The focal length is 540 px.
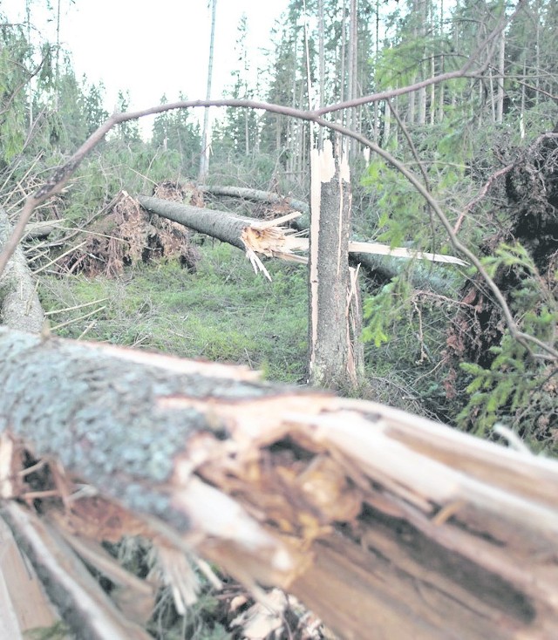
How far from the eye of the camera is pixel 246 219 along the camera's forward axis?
6.54 meters

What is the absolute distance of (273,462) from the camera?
111 cm

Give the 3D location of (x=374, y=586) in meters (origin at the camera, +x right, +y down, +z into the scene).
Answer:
(0.21, 0.57, 1.16)

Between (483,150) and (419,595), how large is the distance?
4.84 m

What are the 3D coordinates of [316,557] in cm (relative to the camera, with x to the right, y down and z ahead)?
(9, 55, 123)

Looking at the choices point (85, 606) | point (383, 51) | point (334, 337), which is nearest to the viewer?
point (85, 606)

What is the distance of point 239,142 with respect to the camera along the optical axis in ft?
115

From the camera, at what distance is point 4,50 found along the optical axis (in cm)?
596

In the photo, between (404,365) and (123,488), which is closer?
(123,488)

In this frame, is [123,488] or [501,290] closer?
[123,488]

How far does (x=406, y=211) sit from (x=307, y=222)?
13.1 ft

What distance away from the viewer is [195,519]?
0.96 metres

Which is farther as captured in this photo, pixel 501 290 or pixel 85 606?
pixel 501 290

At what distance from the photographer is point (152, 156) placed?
10719 millimetres

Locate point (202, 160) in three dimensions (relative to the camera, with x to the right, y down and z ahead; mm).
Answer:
(-2380, -4991, 16734)

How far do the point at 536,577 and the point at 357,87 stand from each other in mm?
21662

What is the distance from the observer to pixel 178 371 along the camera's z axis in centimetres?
143

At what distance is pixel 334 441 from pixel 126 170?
33.0 ft

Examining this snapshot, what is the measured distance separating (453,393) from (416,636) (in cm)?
326

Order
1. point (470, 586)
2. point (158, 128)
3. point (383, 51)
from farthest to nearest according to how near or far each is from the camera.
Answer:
point (158, 128) → point (383, 51) → point (470, 586)

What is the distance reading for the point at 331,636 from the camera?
66.4 inches

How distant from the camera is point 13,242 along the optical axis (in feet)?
7.41

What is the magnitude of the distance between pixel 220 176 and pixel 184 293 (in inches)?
235
